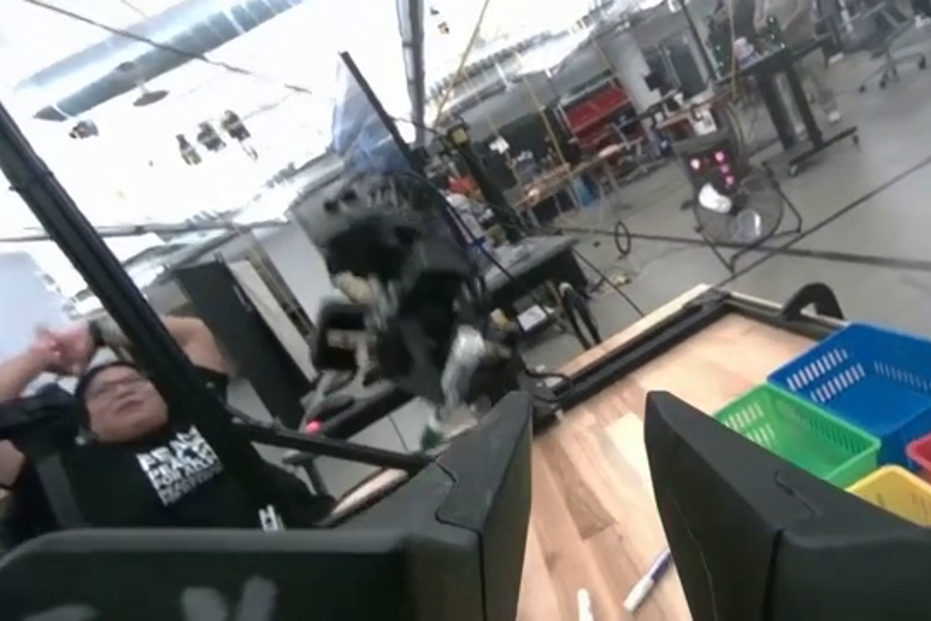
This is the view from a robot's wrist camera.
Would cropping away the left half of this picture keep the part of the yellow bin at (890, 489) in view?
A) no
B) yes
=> B
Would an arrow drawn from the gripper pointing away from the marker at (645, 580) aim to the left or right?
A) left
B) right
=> A
